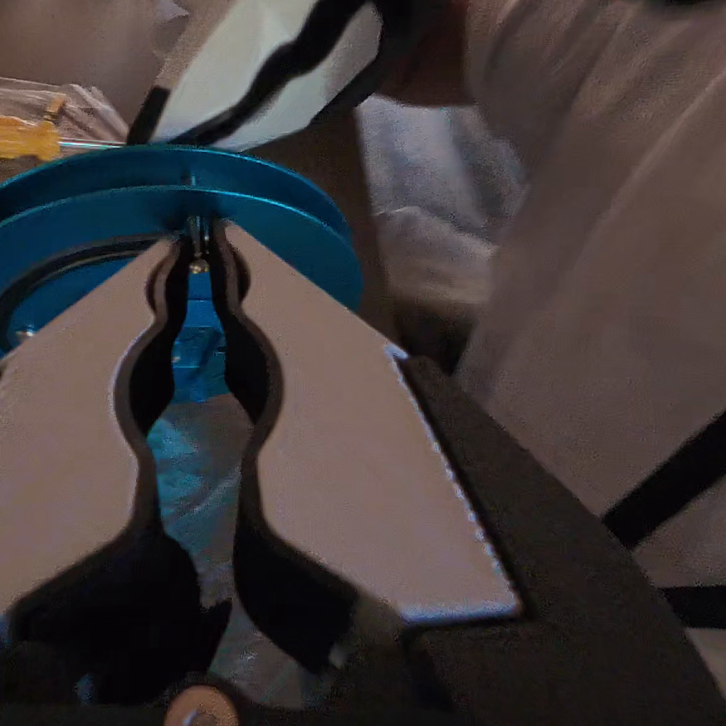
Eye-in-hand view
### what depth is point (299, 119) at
7.5 inches

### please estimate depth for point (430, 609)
2.8 inches

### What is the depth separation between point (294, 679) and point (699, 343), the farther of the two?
3.0 inches

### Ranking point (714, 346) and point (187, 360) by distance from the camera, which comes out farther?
point (714, 346)

